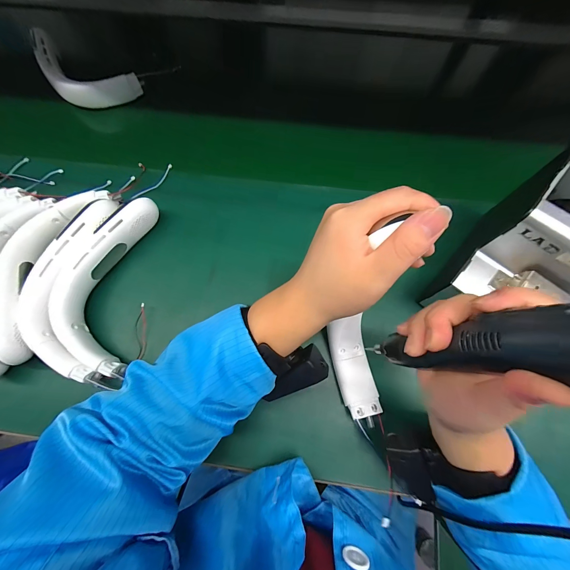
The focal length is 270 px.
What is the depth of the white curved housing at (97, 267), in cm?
34.4
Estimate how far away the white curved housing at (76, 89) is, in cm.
48.2
